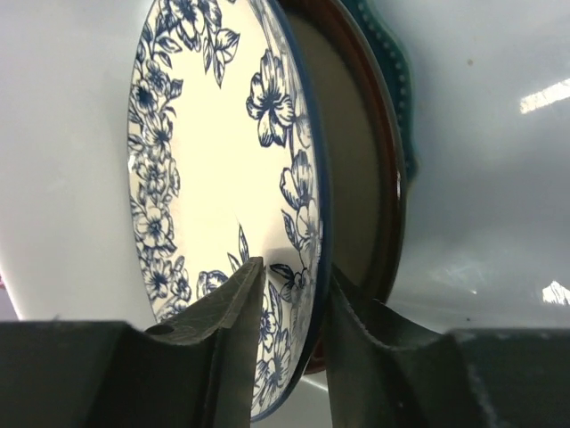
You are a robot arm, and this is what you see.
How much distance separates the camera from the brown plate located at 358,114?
12.6 cm
